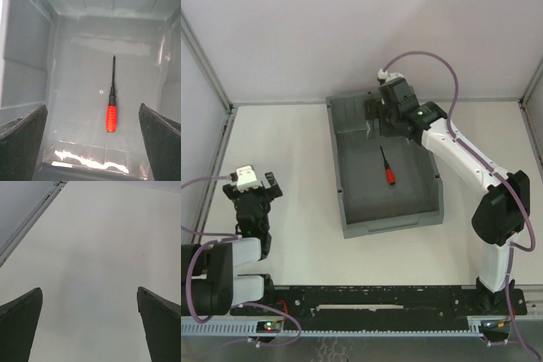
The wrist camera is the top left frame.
sideways move to the bin at [23, 75] (cm)	left by 12.0
hand lateral shift for the screwdriver at [111, 109] (cm)	right by 4.0
the screwdriver at [111, 109] approach depth from the jaw tips (cm)	10.8
the bin at [23, 75] approach depth from the jaw tips (cm)	11.6
